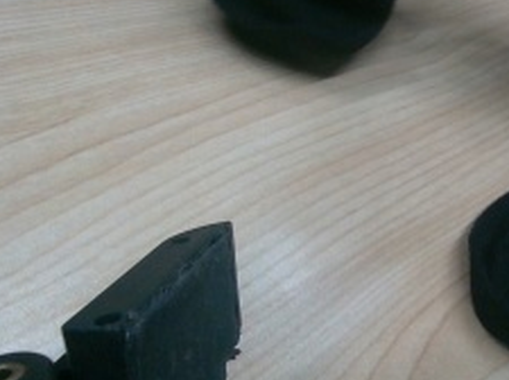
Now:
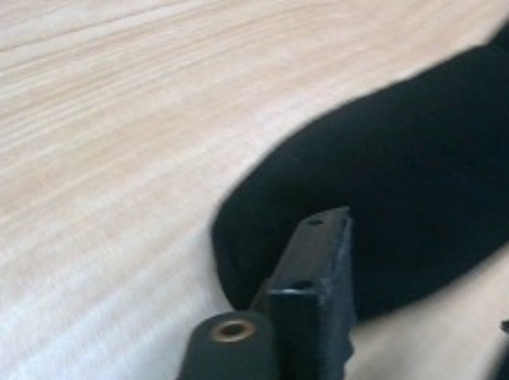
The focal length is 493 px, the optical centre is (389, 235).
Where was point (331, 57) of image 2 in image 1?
hidden
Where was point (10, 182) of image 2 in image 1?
[118, 37]
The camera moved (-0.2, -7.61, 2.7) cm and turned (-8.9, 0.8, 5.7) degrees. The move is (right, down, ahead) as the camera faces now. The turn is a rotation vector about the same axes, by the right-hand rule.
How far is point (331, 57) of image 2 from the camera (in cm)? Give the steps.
In image 1: hidden, so can't triangulate
Depth ≈ 20.2 cm
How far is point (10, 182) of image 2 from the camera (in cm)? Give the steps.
In image 1: (118, 37)
Lens distortion: small
Corrected for the turn = (118, 37) rotated by (8.9, -0.8, -5.7) degrees = (64, -29)
Parallax in y = -29 - 182 = -211 px
Pixels from centre = -29 - 235 = -264 px
Depth = (focal length × move down - pixels from centre × move ahead) / parallax = (493 × (-7.61) - (-264) × 2.7) / (-211) = (-3751.73 - (-712.8)) / (-211) = -3038.93 / (-211) = 14.4 cm
